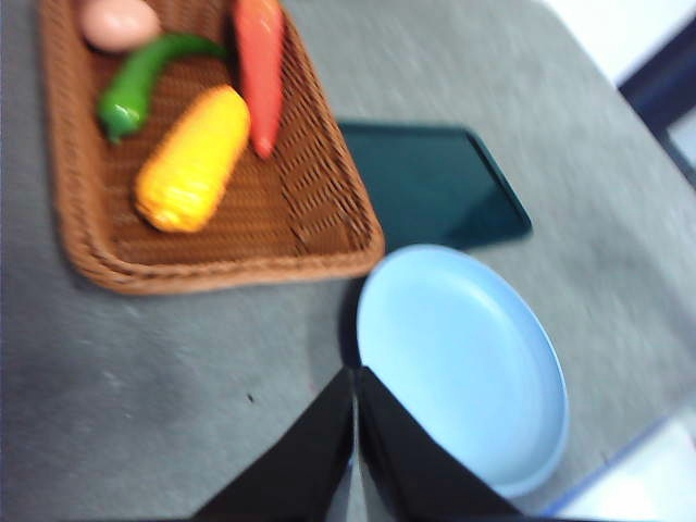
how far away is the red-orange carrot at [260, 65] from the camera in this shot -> ~40.6 centimeters
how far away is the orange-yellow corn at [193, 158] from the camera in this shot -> ~31.6 centimeters
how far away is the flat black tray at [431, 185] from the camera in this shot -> ~52.0 centimeters
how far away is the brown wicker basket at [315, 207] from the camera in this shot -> ~38.2 centimeters
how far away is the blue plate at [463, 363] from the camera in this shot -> ~41.3 centimeters
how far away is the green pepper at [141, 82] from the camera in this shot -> ~35.1 centimeters
